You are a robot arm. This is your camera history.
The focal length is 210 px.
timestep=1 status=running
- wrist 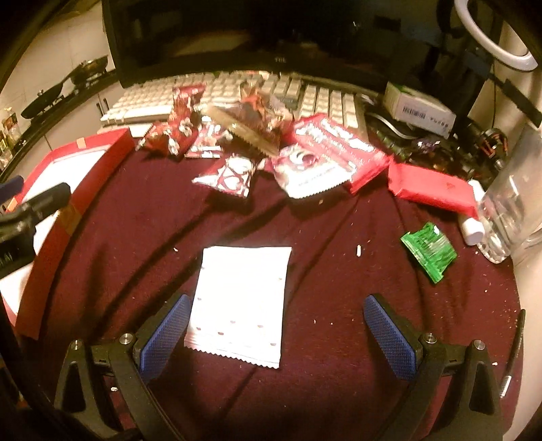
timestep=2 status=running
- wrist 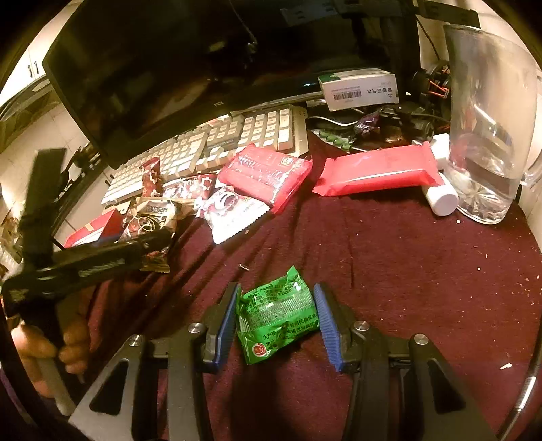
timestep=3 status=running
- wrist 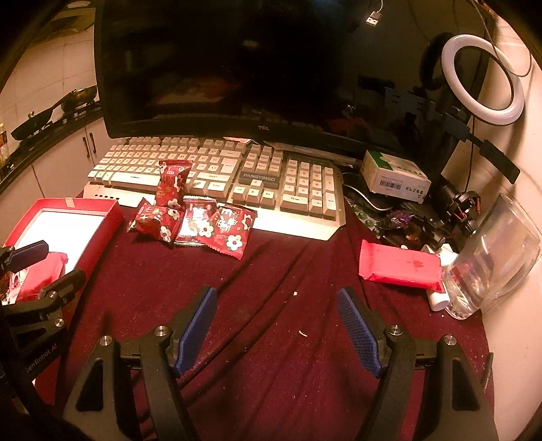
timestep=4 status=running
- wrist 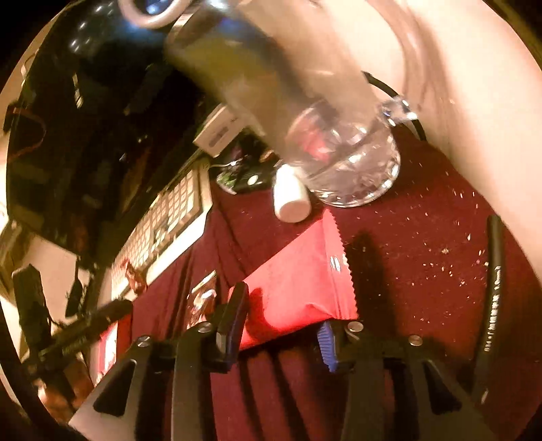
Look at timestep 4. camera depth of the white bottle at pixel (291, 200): 14.7 cm
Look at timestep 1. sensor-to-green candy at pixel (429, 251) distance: 12.4 cm
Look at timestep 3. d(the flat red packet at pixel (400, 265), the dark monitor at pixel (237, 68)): 34.5 cm
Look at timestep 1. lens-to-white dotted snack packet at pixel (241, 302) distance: 11.2 cm
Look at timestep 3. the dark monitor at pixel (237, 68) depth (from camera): 23.5 cm
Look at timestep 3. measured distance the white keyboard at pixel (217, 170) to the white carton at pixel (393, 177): 25.3 cm
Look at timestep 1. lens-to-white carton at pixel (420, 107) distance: 19.4 cm
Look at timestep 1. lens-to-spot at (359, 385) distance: 8.8 cm
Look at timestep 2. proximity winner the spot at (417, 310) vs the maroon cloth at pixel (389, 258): The spot at (417, 310)
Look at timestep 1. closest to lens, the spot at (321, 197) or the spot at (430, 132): The spot at (321, 197)
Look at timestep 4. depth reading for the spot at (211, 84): 7.9 cm
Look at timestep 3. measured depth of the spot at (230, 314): 16.8 cm
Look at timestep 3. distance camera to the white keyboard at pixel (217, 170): 27.8 cm
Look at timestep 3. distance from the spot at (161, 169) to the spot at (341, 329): 28.0 cm
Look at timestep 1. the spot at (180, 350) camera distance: 9.6 cm
